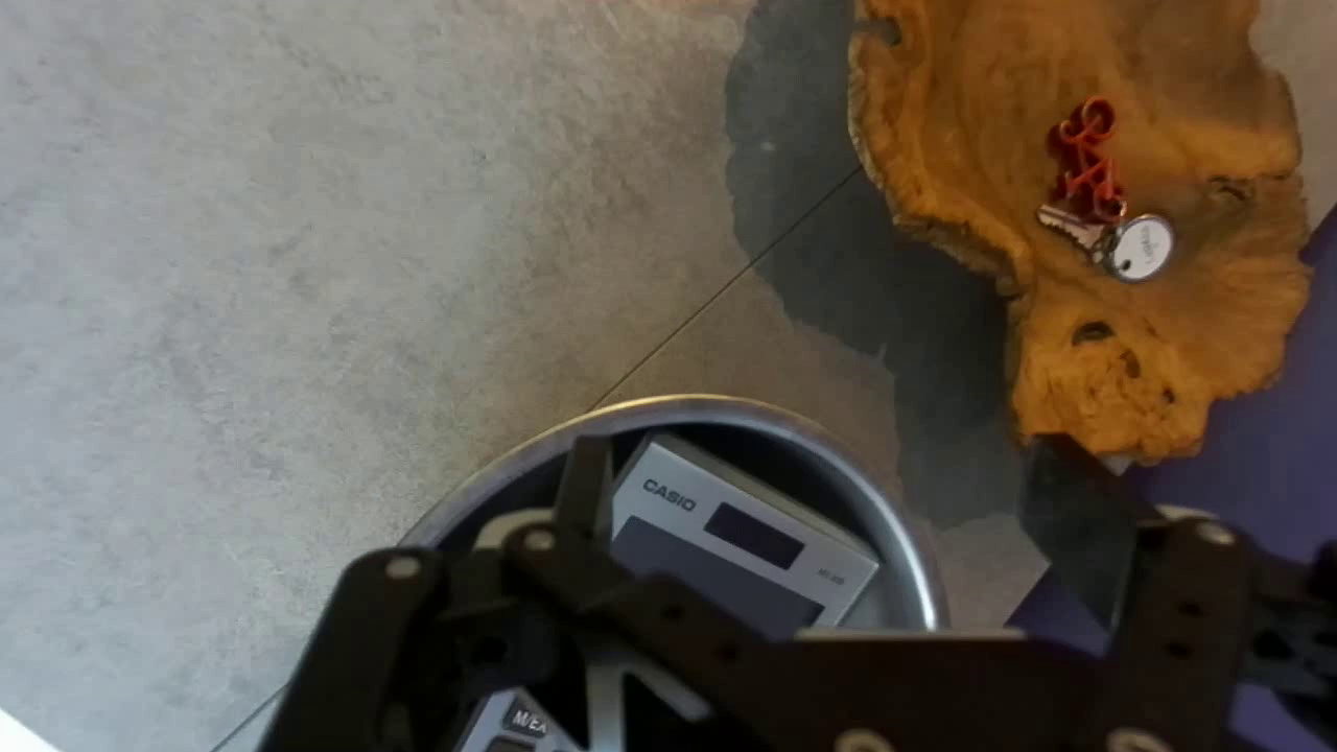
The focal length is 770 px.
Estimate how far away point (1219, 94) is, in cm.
35.5
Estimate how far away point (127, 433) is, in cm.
21.1
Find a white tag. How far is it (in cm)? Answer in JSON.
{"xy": [1144, 243], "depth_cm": 35.2}
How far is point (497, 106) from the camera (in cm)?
24.7
